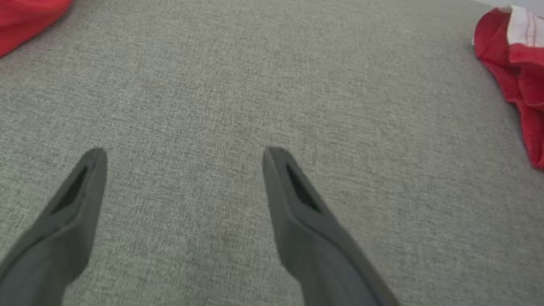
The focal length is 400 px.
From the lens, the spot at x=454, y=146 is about 21.4 cm away.
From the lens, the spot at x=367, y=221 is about 17.4 cm away.
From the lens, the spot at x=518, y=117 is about 24.5 cm away.
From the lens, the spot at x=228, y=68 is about 20.8 cm away.
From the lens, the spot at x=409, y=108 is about 22.4 cm away.
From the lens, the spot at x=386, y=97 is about 22.5 cm away.
